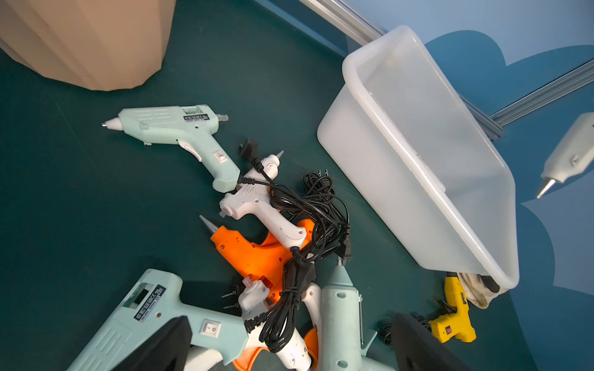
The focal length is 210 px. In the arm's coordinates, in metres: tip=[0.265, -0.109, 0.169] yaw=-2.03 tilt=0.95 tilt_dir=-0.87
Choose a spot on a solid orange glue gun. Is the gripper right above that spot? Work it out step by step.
Solid orange glue gun: at (258, 262)
Where the gripper would land: (222, 301)
Offset right in the image ≈ 0.029 m
Offset up in the image ≈ 0.037 m
Image right, in the arm's axes = (cos(yaw), sin(yaw)) = (cos(-2.03), sin(-2.03)) = (-0.443, -0.896)
Image up, in the arm's axes = (-sin(yaw), cos(yaw)) = (0.896, -0.443)
Move = offset right · image right + offset up · image up = 0.029 · (-0.443, -0.896) + 0.037 · (0.896, -0.443) = (0.020, -0.042) m
New position = tip + move = (0.265, -0.109) + (0.020, -0.042) = (0.285, -0.151) m
Distance to move = √(0.020² + (-0.042)²) = 0.047 m
Lined up (within 0.02 m)? 0.047 ≥ 0.02, so no
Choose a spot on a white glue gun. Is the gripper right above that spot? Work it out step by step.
White glue gun: at (250, 201)
Where the gripper would land: (222, 301)
Offset right in the image ≈ 0.013 m
Offset up in the image ≈ 0.097 m
Image right, in the arm's axes = (cos(yaw), sin(yaw)) = (cos(-2.03), sin(-2.03)) = (-0.443, -0.896)
Image up, in the arm's axes = (-sin(yaw), cos(yaw)) = (0.896, -0.443)
Move = offset right · image right + offset up · image up = 0.013 · (-0.443, -0.896) + 0.097 · (0.896, -0.443) = (0.081, -0.055) m
New position = tip + move = (0.265, -0.109) + (0.081, -0.055) = (0.346, -0.164) m
Distance to move = √(0.081² + (-0.055)²) = 0.098 m
Lined up (within 0.02 m)? 0.098 ≥ 0.02, so no
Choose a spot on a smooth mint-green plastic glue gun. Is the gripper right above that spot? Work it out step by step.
Smooth mint-green plastic glue gun: at (186, 126)
Where the gripper would land: (222, 301)
Offset right in the image ≈ -0.064 m
Offset up in the image ≈ 0.166 m
Image right, in the arm's axes = (cos(yaw), sin(yaw)) = (cos(-2.03), sin(-2.03)) = (-0.443, -0.896)
Image up, in the arm's axes = (-sin(yaw), cos(yaw)) = (0.896, -0.443)
Move = offset right · image right + offset up · image up = -0.064 · (-0.443, -0.896) + 0.166 · (0.896, -0.443) = (0.177, -0.016) m
New position = tip + move = (0.265, -0.109) + (0.177, -0.016) = (0.442, -0.125) m
Distance to move = √(0.177² + (-0.016)²) = 0.178 m
Lined up (within 0.02 m)? 0.178 ≥ 0.02, so no
